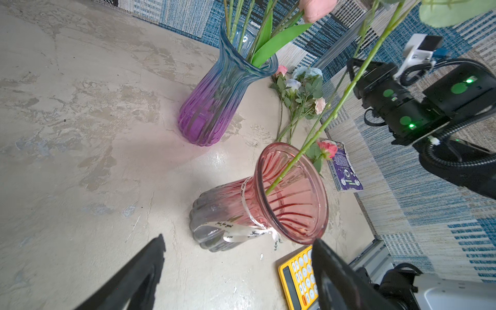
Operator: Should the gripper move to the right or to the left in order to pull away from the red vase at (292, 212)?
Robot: Left.
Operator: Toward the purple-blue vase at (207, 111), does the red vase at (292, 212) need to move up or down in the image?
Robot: Up.
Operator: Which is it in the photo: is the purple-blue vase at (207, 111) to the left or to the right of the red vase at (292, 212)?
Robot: Left.
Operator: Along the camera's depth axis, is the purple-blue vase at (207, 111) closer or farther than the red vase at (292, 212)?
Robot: Farther.
